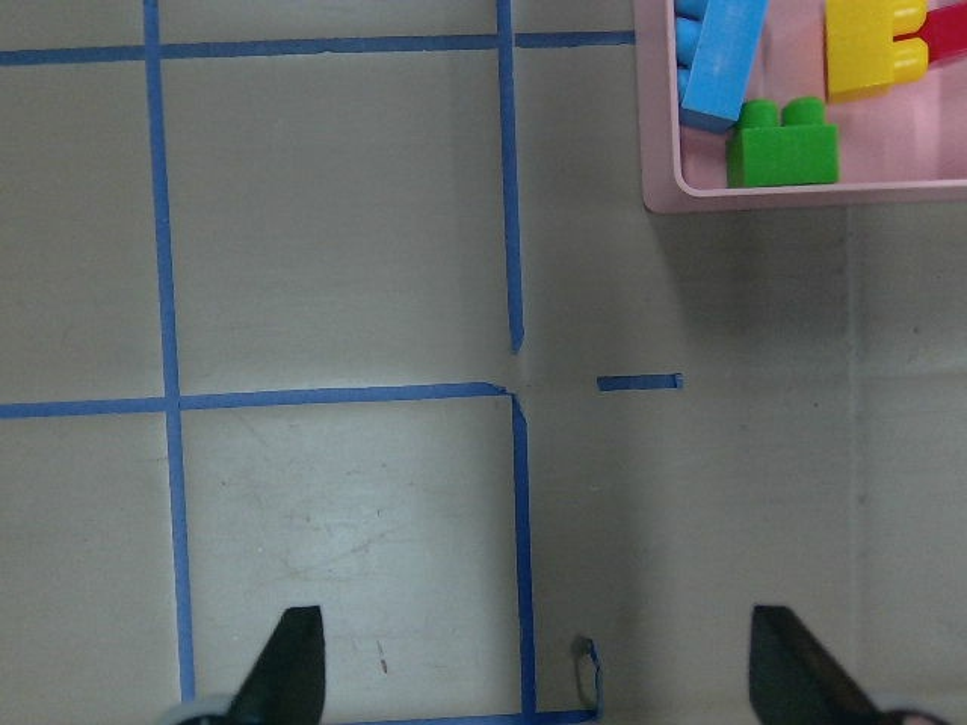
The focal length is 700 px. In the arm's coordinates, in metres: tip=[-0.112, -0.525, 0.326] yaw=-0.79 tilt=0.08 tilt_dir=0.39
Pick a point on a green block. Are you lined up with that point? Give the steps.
Green block: pixel (797, 151)
Going straight down, the gripper lands at: (492, 430)
Error right in the image ≈ 0.201 m
Error up in the image ≈ 0.185 m
Image right, in the arm's axes = (cos(yaw), sin(yaw)) = (cos(-0.79), sin(-0.79)) = (0.704, -0.710)
Image up, in the arm's axes = (-sin(yaw), cos(yaw)) = (0.710, 0.704)
Move = error right × image right + error up × image up = 0.201 × (0.704, -0.710) + 0.185 × (0.710, 0.704) = (0.273, -0.012) m
Goal = tip + move = (-0.112, -0.525) + (0.273, -0.012) = (0.161, -0.537) m
Length of the move = √(0.273² + (-0.012)²) = 0.273 m
Lined up (within 0.02 m)? 0.273 ≥ 0.02, so no
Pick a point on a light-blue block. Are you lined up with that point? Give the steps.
Light-blue block: pixel (716, 30)
Going straight down, the gripper lands at: (492, 430)
Error right in the image ≈ 0.146 m
Error up in the image ≈ 0.261 m
Image right, in the arm's axes = (cos(yaw), sin(yaw)) = (cos(-0.79), sin(-0.79)) = (0.704, -0.710)
Image up, in the arm's axes = (-sin(yaw), cos(yaw)) = (0.710, 0.704)
Move = error right × image right + error up × image up = 0.146 × (0.704, -0.710) + 0.261 × (0.710, 0.704) = (0.288, 0.080) m
Goal = tip + move = (-0.112, -0.525) + (0.288, 0.080) = (0.176, -0.445) m
Length of the move = √(0.288² + 0.080²) = 0.299 m
Lined up (within 0.02 m)? 0.299 ≥ 0.02, so no
